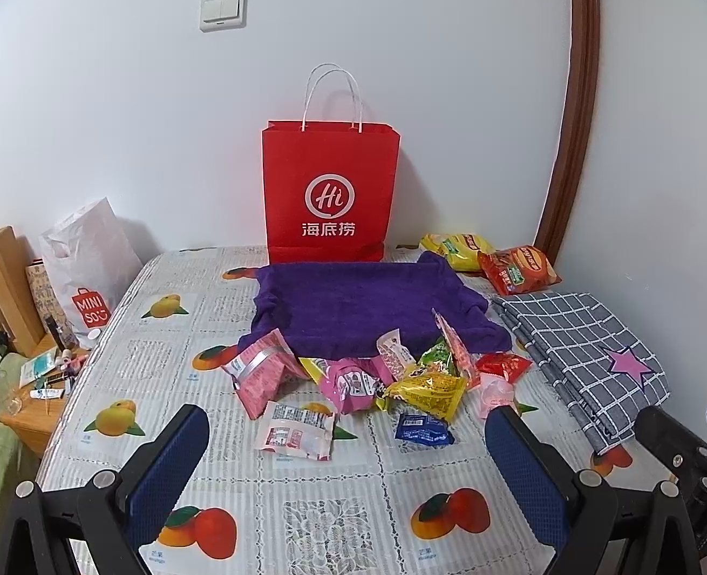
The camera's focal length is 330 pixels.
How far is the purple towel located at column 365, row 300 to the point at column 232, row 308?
The purple towel located at column 365, row 300 and the point at column 232, row 308 are 22.1 cm apart.
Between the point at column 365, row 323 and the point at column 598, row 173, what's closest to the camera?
Between the point at column 598, row 173 and the point at column 365, row 323, the nearer to the camera turns out to be the point at column 365, row 323.
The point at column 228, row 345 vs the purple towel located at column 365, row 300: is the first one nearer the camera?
yep
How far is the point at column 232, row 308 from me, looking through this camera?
The camera is separated from the point at column 232, row 308 by 51.8 cm.
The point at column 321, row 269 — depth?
Relative to the camera, the point at column 321, row 269 sits at a depth of 59.1 cm.
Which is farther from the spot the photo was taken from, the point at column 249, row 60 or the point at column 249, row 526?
Comparing how far the point at column 249, row 60 and the point at column 249, row 526 are from the camera, the farther is the point at column 249, row 60.
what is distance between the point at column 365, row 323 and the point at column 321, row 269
The point at column 321, row 269 lies at a distance from the point at column 365, row 323 of about 14.6 cm.
